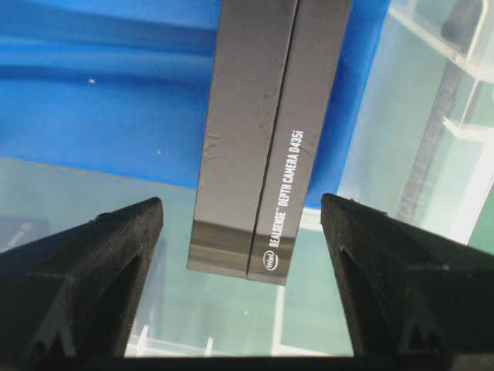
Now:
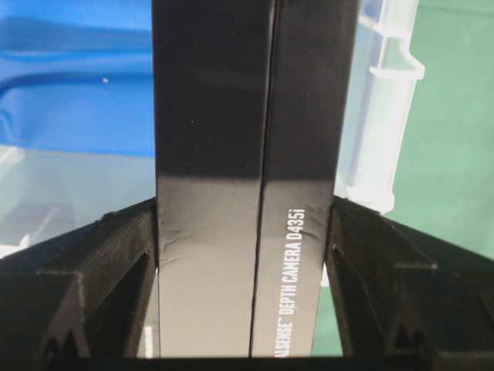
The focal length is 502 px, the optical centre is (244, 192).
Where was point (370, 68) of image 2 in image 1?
[446, 121]
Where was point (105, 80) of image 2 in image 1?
[94, 83]
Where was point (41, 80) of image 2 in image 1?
[16, 76]
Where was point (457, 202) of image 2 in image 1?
out of view
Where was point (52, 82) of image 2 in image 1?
[30, 79]
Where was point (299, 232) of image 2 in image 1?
moved
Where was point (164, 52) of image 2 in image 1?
moved
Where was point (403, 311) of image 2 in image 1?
on the gripper
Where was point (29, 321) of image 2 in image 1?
on the gripper
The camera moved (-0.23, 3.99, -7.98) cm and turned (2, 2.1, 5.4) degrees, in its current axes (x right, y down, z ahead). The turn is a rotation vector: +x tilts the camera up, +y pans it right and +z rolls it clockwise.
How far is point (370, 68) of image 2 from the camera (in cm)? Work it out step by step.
In image 1: (446, 121)
Lens distortion: small
Without the rotation = (446, 121) rotated by (-2, -2.1, -5.4) degrees = (417, 122)
Disparity in y = 122 − 68 = 54 px
Pixels from centre = 122 − 192 = -70 px
Depth = (focal length × move down − pixels from centre × move ahead) ÷ disparity = (502 × 3.99 − (-70) × (-7.98)) ÷ 54 = (2002.98 − 558.6) ÷ 54 = 1444.38 ÷ 54 = 26.7 cm
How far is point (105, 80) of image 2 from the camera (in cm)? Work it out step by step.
In image 1: (94, 83)
Lens distortion: small
Without the rotation = (94, 83) rotated by (-2, -2.1, -5.4) degrees = (66, 115)
Disparity in x = 66 − 105 = -39 px
Pixels from centre = 66 − 244 = -178 px
Depth = (focal length × move right − pixels from centre × move ahead) ÷ disparity = (502 × (-0.23) − (-178) × (-7.98)) ÷ (-39) = (-115.46 − 1420.44) ÷ (-39) = -1535.9 ÷ (-39) = 39.4 cm
